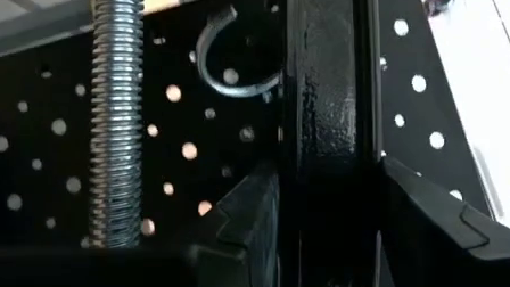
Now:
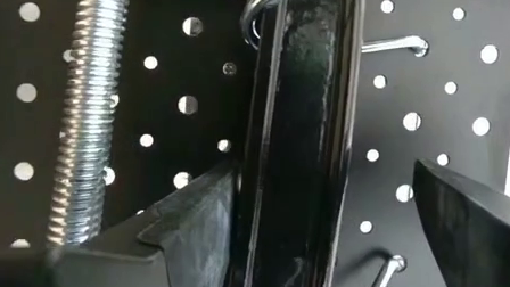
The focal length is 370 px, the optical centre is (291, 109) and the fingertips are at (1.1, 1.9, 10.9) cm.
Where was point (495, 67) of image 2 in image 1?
[428, 95]
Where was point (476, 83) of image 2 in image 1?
[418, 112]
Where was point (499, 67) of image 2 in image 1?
[431, 95]
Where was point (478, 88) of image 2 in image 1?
[422, 115]
